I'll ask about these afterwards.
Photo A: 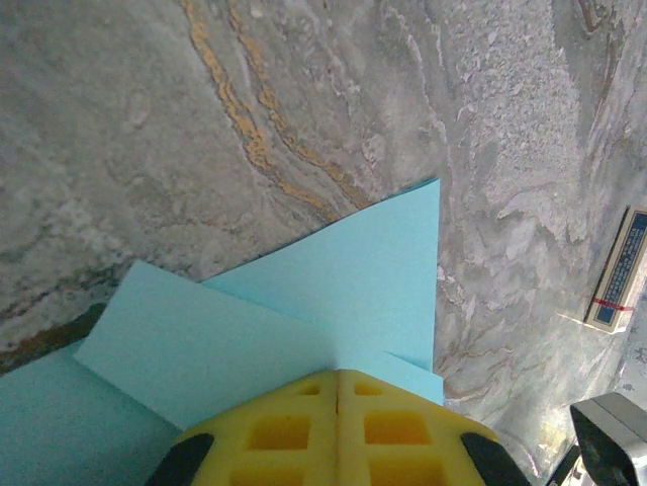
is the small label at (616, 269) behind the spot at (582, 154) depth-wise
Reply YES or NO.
YES

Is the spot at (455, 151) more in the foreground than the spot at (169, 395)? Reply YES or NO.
NO

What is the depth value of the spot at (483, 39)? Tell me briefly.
Looks like 9.6 cm.

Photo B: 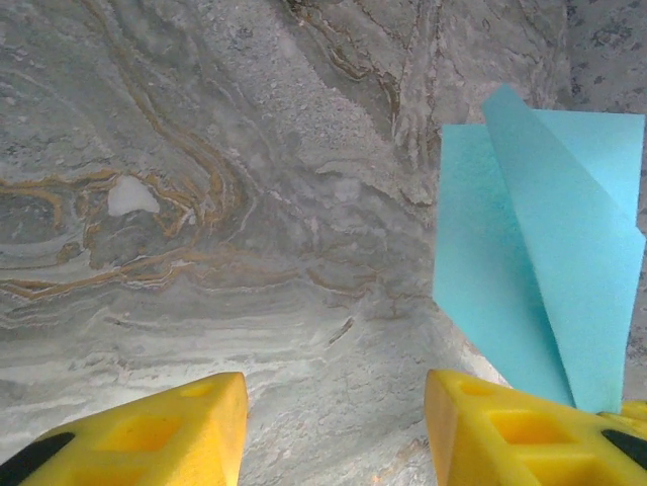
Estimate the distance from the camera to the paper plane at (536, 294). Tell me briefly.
The paper plane at (536, 294) sits about 20.5 cm away.

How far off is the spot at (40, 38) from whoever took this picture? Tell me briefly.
It's 15.5 cm away.

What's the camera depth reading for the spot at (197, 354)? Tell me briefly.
Somewhere near 19.6 cm.

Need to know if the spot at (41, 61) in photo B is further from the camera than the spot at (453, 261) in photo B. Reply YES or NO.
NO

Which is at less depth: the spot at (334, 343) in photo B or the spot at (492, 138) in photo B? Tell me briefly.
Closer: the spot at (492, 138) in photo B

